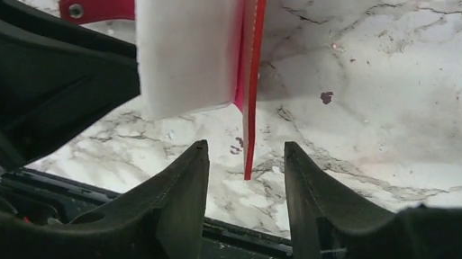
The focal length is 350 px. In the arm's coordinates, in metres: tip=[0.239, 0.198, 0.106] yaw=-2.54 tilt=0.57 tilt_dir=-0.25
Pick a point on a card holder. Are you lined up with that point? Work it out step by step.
Card holder: pixel (223, 51)
Where the gripper would land: (306, 75)
Error right in the image ≈ -0.045 m
Error up in the image ≈ 0.018 m
Image right, in the arm's axes = (cos(yaw), sin(yaw)) = (cos(-2.54), sin(-2.54)) = (-0.824, -0.566)
Image up, in the arm's axes = (-sin(yaw), cos(yaw)) = (0.566, -0.824)
Move = error right × image right + error up × image up = -0.045 × (-0.824, -0.566) + 0.018 × (0.566, -0.824) = (0.047, 0.011) m
Goal = tip + move = (0.239, 0.198) + (0.047, 0.011) = (0.286, 0.209) m
Length of the move = √(0.047² + 0.011²) = 0.048 m
Lined up (within 0.02 m)? 0.048 ≥ 0.02, so no
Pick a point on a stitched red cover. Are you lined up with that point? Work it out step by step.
Stitched red cover: pixel (111, 4)
Where the gripper would land: (306, 75)
Error right in the image ≈ -0.133 m
Error up in the image ≈ 0.041 m
Image right, in the arm's axes = (cos(yaw), sin(yaw)) = (cos(-2.54), sin(-2.54)) = (-0.824, -0.566)
Image up, in the arm's axes = (-sin(yaw), cos(yaw)) = (0.566, -0.824)
Move = error right × image right + error up × image up = -0.133 × (-0.824, -0.566) + 0.041 × (0.566, -0.824) = (0.133, 0.041) m
Goal = tip + move = (0.239, 0.198) + (0.133, 0.041) = (0.372, 0.239) m
Length of the move = √(0.133² + 0.041²) = 0.139 m
Lined up (within 0.02 m)? 0.139 ≥ 0.02, so no
